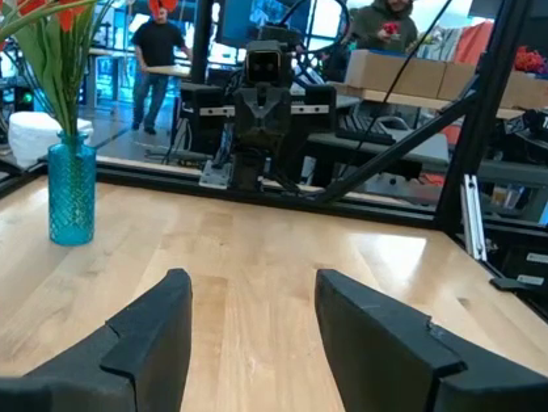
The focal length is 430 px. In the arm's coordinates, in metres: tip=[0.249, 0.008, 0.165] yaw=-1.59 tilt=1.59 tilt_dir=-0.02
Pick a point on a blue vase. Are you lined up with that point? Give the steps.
Blue vase: at (72, 190)
Where the gripper would land if lowered vertically: below the picture
Offset right in the picture ≈ -0.169 m
Offset up in the picture ≈ 0.388 m
Picture right, in the arm's axes = (cos(yaw), sin(yaw)) = (cos(-1.59), sin(-1.59)) = (-0.019, -1.000)
Picture up, in the arm's axes = (-sin(yaw), cos(yaw)) = (1.000, -0.019)
Move = offset right × picture right + offset up × picture up = -0.169 × (-0.019, -1.000) + 0.388 × (1.000, -0.019) = (0.391, 0.162) m
Target = tip + move = (0.249, 0.008) + (0.391, 0.162) = (0.640, 0.170) m
Length of the move = √(0.391² + 0.162²) = 0.423 m
Lined up (within 0.02 m)? 0.423 ≥ 0.02, so no
